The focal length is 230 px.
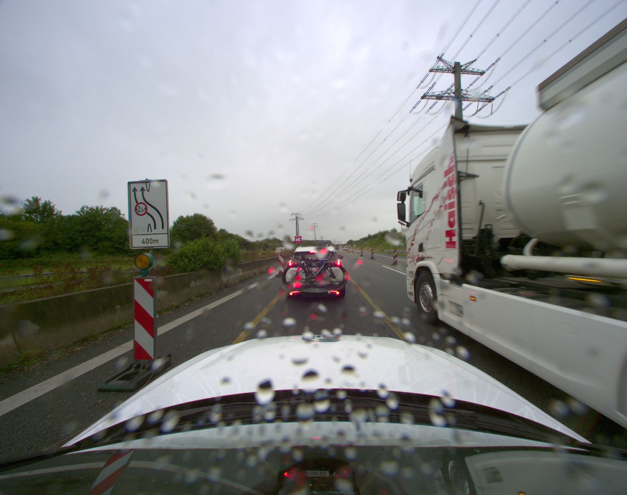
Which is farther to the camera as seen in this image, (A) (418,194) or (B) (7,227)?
(B) (7,227)

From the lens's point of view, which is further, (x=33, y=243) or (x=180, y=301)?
(x=33, y=243)

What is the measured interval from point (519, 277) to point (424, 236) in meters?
1.62

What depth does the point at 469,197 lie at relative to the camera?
10.7ft

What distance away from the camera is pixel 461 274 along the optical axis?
3.47 meters

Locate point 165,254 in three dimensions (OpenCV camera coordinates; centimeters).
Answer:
(-3624, 195, 5563)

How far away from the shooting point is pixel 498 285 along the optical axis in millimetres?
3229

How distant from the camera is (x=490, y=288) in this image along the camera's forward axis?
3151 millimetres

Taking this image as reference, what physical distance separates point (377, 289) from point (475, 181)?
17.3 ft

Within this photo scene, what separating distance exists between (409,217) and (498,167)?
1947 mm

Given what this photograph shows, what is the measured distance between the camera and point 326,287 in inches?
232

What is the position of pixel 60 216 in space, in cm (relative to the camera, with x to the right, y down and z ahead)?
(-4826, -557, 4405)

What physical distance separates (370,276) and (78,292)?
10232 millimetres

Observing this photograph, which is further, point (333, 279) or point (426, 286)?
point (333, 279)

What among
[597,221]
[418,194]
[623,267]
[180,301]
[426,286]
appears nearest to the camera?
[623,267]

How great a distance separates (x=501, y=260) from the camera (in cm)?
338

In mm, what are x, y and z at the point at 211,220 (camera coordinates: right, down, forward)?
(-32161, -7674, 70739)

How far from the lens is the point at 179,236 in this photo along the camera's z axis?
7.23 m

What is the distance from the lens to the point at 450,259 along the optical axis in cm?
375

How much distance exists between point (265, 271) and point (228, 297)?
7141mm

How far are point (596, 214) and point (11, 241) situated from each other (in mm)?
64141

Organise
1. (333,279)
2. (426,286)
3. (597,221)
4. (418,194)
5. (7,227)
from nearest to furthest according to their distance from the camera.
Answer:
(597,221)
(426,286)
(418,194)
(333,279)
(7,227)

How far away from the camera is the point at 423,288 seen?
4.79m
